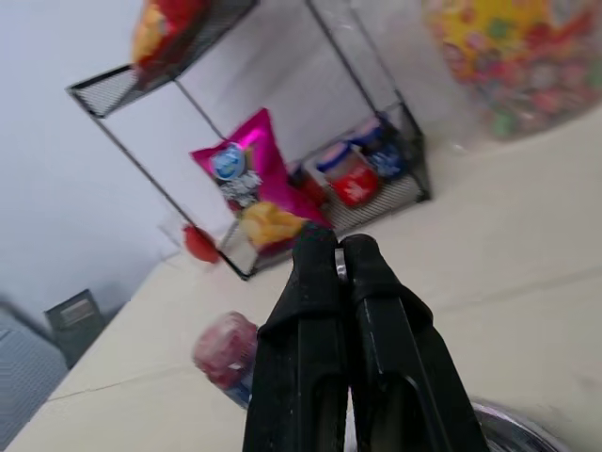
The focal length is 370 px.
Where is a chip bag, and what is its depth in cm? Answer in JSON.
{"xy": [247, 169], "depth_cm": 49.2}
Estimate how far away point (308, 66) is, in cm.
60.0
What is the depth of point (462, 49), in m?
0.370
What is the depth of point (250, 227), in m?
0.534
